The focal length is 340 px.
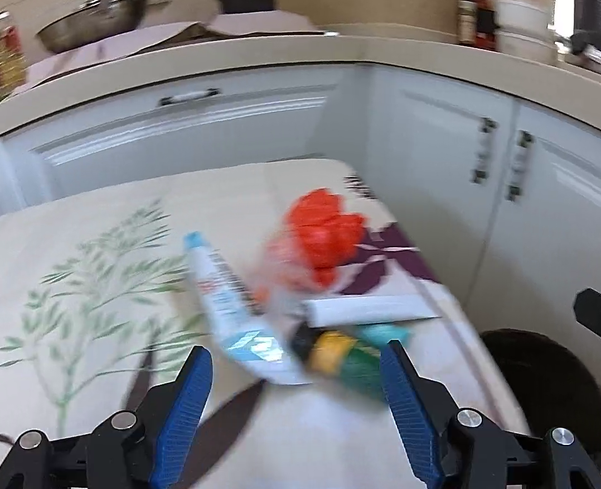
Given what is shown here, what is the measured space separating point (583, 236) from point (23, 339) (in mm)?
674

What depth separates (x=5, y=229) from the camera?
36.0 cm

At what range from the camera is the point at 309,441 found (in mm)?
150

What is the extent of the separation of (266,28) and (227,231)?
24.91 inches

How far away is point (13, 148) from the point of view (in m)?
0.471

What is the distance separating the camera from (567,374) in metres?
0.361

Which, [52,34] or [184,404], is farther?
[52,34]

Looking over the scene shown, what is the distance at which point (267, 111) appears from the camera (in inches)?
27.20

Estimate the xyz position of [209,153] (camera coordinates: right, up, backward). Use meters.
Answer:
(-0.189, 0.193, -0.682)

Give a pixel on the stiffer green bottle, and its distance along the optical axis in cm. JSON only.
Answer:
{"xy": [347, 358], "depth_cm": 16.9}

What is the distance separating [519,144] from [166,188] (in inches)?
20.18

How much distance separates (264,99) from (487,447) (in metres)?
0.719

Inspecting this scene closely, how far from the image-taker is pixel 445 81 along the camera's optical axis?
1.794 feet

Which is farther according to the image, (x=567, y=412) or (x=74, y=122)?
(x=74, y=122)

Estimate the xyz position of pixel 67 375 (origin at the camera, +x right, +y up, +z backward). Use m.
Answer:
(-0.155, -0.085, -0.176)

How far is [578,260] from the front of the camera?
395 millimetres

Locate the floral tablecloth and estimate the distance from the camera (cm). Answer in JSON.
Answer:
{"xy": [12, 316], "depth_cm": 21.8}

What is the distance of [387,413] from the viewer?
161 mm

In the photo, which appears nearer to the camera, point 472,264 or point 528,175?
point 528,175
